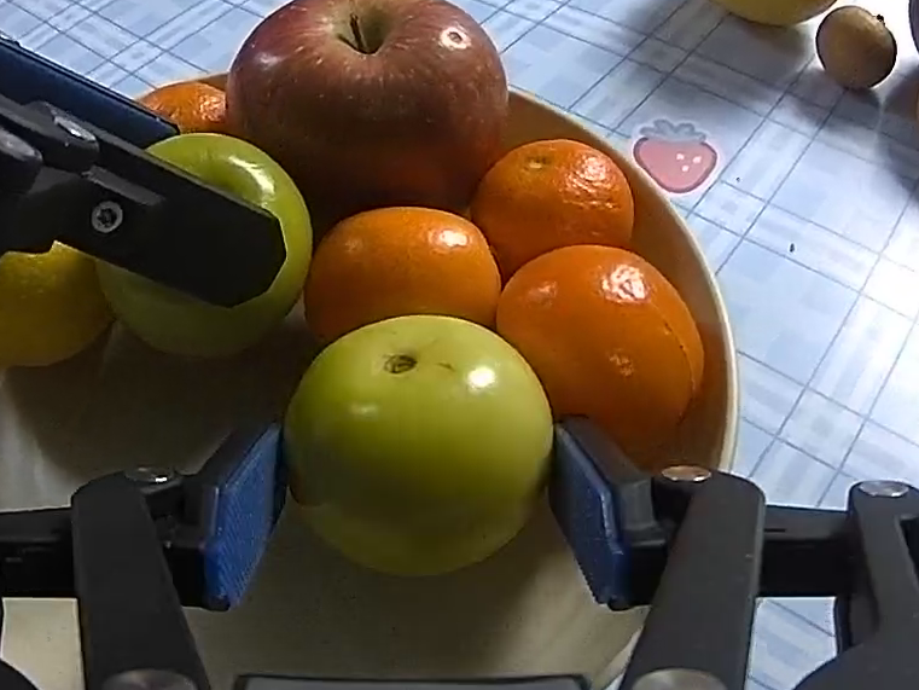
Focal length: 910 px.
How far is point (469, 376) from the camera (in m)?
0.130
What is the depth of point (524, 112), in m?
0.207
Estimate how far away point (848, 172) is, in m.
0.237
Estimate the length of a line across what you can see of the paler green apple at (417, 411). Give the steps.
True span ≈ 4.0 cm
Opposite edges: (417, 315), (417, 574)
Apparent span = 574 - 315 = 259 px
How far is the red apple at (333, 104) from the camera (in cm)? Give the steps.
True span ≈ 6.1 cm
Opposite edges: (229, 116), (505, 85)
Apparent span = sqrt((505 - 229)^2 + (116 - 85)^2) = 278 px
Depth = focal length * true span / apparent span = 910 * 6.1 / 278 = 20.0 cm
